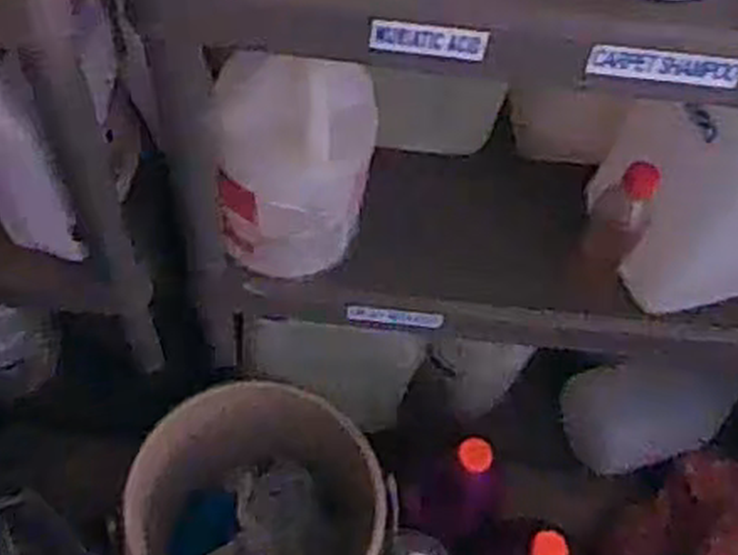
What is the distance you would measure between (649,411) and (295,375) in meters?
0.499

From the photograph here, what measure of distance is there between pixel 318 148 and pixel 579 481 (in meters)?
0.757

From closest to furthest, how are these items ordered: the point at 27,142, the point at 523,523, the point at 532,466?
the point at 27,142
the point at 523,523
the point at 532,466

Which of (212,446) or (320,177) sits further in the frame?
(212,446)

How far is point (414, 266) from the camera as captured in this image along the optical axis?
1295 mm

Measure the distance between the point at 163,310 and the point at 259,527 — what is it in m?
0.414

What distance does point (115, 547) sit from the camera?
3.581ft

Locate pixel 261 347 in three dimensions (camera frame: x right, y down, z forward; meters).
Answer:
(-0.143, 0.093, 1.237)

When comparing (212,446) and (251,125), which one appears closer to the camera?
(251,125)

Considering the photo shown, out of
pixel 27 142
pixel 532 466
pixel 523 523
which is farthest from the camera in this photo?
pixel 532 466

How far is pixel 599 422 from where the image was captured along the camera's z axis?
1336 mm

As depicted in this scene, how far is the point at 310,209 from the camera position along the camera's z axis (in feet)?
2.796

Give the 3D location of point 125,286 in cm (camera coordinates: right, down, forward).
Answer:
(-26.9, 1.0, 102.2)

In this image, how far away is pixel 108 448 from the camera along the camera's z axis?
137.2 centimetres

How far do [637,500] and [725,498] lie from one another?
0.114 m

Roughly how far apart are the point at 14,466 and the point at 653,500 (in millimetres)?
898

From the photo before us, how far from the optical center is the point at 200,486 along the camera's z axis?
1.315 m

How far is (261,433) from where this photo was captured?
134.2 cm

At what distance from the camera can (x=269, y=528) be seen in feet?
4.358

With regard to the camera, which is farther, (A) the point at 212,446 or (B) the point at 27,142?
(A) the point at 212,446

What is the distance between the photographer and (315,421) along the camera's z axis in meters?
1.351

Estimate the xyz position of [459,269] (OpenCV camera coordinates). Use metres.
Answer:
(0.125, -0.010, 1.308)

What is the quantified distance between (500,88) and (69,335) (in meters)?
0.694
